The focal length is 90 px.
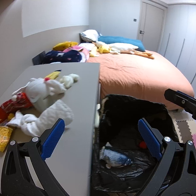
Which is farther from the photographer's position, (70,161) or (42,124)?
(42,124)

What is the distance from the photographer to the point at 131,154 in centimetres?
39.6

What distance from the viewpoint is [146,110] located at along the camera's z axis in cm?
41.0

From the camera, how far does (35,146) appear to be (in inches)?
2.22

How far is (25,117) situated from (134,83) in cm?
93.9

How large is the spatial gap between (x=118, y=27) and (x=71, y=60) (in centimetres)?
263.0

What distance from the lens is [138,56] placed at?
142.2 centimetres

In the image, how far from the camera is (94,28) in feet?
7.452

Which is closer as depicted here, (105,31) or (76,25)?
(76,25)

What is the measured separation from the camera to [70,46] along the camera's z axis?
77.7cm

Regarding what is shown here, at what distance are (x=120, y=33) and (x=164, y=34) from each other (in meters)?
1.618

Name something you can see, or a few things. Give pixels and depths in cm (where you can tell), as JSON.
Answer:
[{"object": "orange bed", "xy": [139, 75], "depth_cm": 97.1}, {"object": "yellow toy", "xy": [1, 135]}, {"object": "red heart plush", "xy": [142, 144], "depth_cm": 42.1}, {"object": "grey desk", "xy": [79, 143], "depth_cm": 19.1}, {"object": "black bag", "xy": [133, 102], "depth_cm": 39.5}, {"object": "goose plush", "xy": [124, 48], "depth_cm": 143.9}]

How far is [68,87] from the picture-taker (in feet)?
1.087

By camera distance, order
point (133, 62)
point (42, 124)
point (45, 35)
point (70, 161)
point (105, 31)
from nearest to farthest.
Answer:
point (70, 161), point (42, 124), point (45, 35), point (133, 62), point (105, 31)

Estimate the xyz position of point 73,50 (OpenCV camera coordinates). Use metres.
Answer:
(-0.195, -0.372, 0.649)

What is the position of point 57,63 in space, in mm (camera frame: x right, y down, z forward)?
(-249, -205, 494)

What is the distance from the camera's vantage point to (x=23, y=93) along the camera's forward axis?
212mm

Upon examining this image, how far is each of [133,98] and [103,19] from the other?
2902 millimetres
